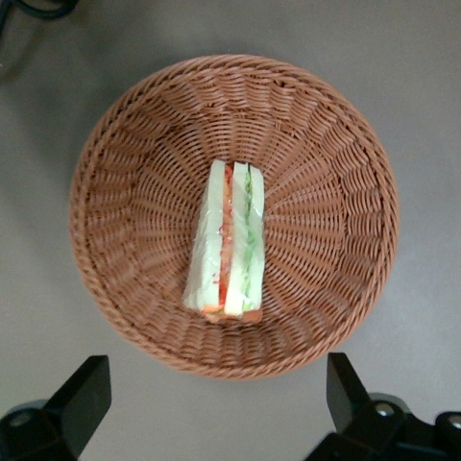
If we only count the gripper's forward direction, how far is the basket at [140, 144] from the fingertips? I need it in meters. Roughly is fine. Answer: 0.20 m along the approach axis.
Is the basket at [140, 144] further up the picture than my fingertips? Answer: Yes.
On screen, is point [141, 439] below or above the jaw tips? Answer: In the image, point [141, 439] is below the jaw tips.
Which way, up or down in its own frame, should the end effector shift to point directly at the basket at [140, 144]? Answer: You'd move up.
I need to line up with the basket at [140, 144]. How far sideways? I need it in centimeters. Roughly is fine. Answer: Something like 11 cm to the left.
